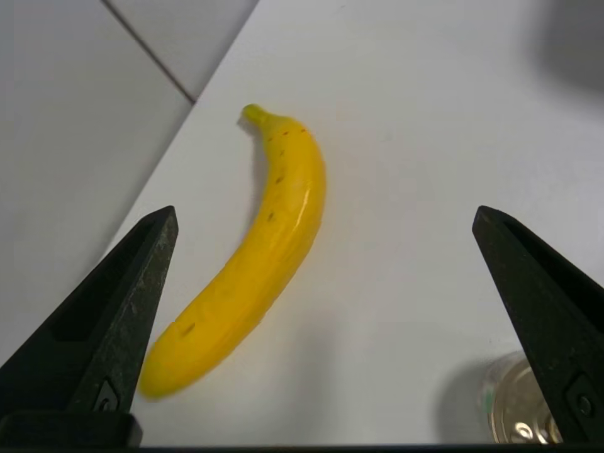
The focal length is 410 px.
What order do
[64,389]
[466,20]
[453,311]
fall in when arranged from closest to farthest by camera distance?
[64,389]
[453,311]
[466,20]

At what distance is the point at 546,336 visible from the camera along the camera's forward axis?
0.089 m

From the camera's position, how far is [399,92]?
0.278 metres

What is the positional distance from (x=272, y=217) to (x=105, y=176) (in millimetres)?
129

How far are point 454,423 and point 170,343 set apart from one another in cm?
16.5

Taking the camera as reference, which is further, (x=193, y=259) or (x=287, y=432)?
(x=193, y=259)

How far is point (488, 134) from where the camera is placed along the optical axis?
0.258 meters

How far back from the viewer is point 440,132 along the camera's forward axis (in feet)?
0.869

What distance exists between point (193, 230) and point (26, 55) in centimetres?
14.1

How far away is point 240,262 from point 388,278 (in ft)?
0.302

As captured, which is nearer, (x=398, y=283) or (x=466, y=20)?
(x=398, y=283)

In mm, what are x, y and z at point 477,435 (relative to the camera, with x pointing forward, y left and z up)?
(221, -94, -113)

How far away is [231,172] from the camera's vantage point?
290 mm

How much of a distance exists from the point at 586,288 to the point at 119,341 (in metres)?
0.097

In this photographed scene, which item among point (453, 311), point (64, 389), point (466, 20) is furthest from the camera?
point (466, 20)

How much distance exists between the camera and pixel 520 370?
0.623ft

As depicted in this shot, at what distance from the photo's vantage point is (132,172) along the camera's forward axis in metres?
0.289

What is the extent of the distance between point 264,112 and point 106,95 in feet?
0.324

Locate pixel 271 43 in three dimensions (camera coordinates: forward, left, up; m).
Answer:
(0.312, 0.024, 0.142)

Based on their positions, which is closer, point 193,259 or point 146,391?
point 146,391

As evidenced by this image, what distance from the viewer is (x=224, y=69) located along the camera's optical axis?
0.312m

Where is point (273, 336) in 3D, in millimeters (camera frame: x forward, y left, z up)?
(258, 18, -70)

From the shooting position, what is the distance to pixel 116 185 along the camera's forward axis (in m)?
0.282
